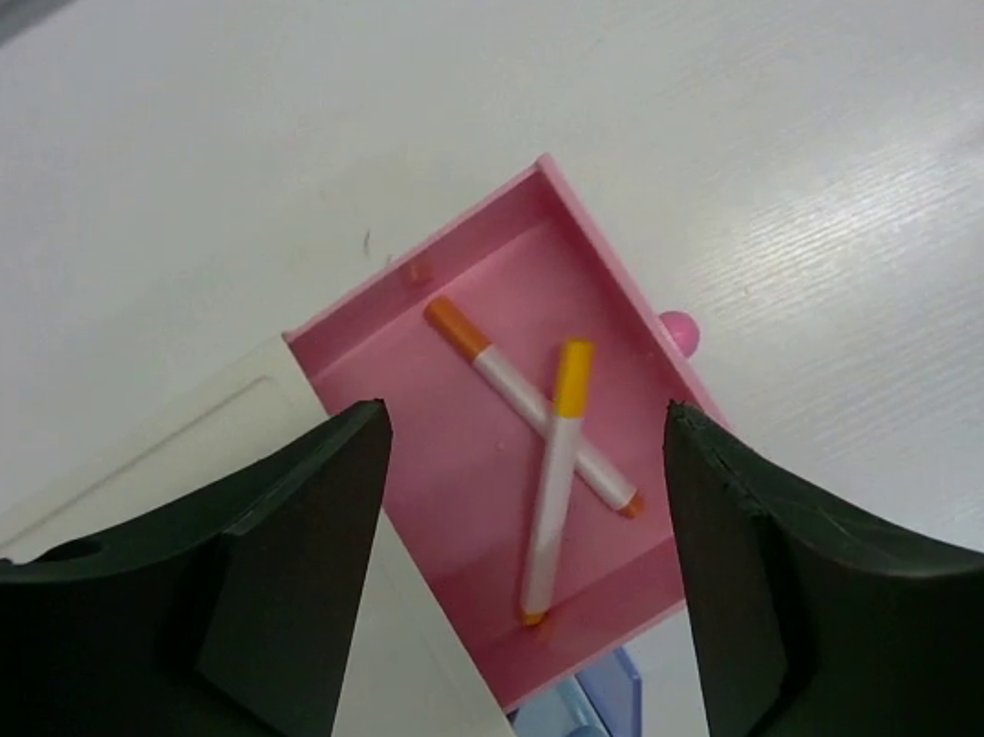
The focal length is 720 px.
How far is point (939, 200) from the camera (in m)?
0.36
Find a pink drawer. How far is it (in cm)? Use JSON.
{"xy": [527, 264], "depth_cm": 30.4}
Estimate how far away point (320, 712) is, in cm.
10.9
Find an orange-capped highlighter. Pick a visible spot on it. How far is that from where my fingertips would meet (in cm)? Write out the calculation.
Where the fingertips would meet: at (519, 417), depth: about 14.9 cm
Orange-capped highlighter: at (551, 509), depth: about 29.6 cm
Ahead = object depth - fingertip depth = 29.6 - 14.9 = 14.7 cm
Right of the fingertips: about 0.7 cm
Down from the fingertips: about 5.6 cm
Distance = sqrt(ahead^2 + right^2 + down^2) = sqrt(14.7^2 + 0.7^2 + 5.6^2) = 15.7 cm
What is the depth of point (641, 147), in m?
0.38
